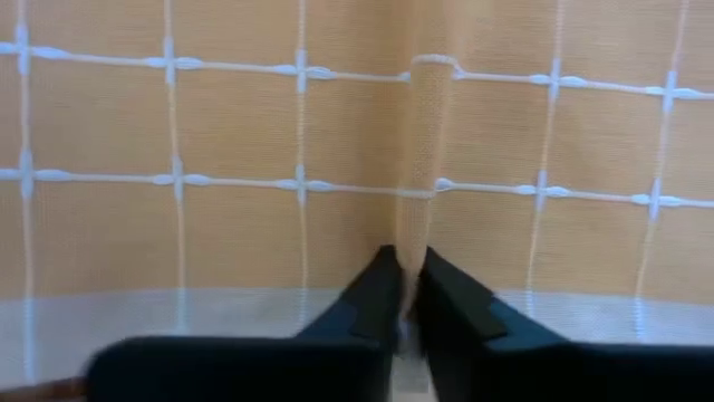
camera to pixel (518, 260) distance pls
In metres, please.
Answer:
about 0.12 metres
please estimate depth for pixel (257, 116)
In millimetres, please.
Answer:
about 109 millimetres
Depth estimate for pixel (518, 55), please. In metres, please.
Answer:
about 0.11 metres
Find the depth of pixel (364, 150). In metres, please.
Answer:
about 0.11 metres
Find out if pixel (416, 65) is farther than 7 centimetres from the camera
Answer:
yes
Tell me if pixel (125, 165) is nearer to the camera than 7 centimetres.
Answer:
no
